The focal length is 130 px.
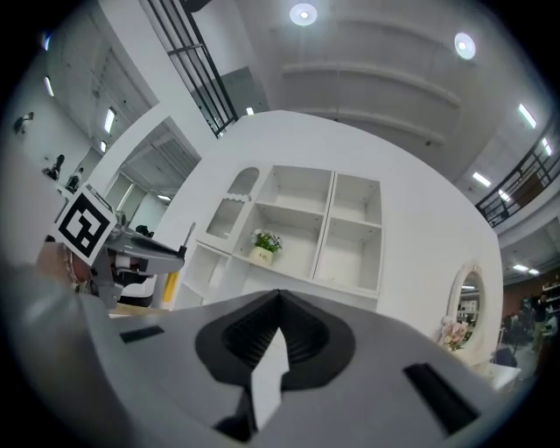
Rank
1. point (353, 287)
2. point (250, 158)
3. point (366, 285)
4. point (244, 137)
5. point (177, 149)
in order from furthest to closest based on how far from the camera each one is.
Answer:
point (177, 149) → point (244, 137) → point (250, 158) → point (366, 285) → point (353, 287)

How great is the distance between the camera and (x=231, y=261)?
0.631m

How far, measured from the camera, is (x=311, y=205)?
0.931 m

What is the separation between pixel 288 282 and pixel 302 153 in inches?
45.64

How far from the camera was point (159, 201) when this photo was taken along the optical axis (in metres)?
4.528

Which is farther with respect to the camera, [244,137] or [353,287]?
[244,137]

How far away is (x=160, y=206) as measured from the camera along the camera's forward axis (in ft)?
15.045

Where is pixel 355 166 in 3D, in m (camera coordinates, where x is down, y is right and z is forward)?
(-0.519, 0.660, 1.018)

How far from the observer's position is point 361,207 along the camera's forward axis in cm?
85.4

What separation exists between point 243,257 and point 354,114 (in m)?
5.246

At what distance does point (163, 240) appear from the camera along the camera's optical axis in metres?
1.127

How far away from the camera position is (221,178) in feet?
4.253

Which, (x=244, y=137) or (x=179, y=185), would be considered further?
(x=179, y=185)

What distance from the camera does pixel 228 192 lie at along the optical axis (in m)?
0.818

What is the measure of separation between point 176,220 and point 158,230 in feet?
1.111

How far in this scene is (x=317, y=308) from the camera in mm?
75

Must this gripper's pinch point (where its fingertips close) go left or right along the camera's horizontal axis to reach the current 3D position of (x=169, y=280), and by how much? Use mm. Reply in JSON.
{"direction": "left", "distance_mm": 184}

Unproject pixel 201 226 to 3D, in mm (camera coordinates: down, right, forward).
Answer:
(6, -490, 742)

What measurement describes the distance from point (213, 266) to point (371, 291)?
37.61 inches

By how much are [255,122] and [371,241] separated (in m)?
2.375

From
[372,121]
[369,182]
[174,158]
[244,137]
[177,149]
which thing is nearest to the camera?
[369,182]

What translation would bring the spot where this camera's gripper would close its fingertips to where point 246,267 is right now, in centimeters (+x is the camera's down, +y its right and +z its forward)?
(21.1, -21.1, 68.4)

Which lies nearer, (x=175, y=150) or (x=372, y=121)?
(x=175, y=150)

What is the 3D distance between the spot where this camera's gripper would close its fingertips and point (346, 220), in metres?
0.592

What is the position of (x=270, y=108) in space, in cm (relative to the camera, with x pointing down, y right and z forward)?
(-388.0, -33.9, 350.2)

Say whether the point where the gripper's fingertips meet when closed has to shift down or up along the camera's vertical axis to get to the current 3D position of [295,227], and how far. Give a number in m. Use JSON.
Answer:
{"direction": "up", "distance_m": 0.041}

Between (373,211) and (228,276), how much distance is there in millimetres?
899
